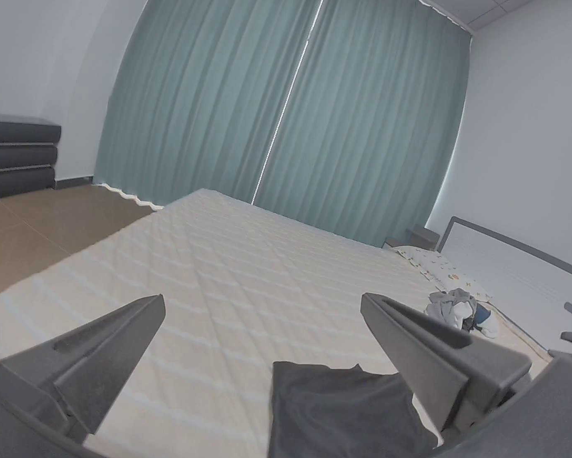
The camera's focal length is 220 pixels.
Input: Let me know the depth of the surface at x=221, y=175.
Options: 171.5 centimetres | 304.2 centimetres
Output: 171.5 centimetres
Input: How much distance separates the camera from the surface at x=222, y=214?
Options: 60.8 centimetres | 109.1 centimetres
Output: 109.1 centimetres
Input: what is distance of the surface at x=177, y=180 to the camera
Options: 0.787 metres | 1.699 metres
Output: 1.699 metres
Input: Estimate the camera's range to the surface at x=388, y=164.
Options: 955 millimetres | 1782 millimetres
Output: 1782 millimetres
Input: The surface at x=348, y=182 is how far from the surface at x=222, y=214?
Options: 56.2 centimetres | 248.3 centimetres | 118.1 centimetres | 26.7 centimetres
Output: 118.1 centimetres
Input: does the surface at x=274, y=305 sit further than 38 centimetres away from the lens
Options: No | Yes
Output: Yes
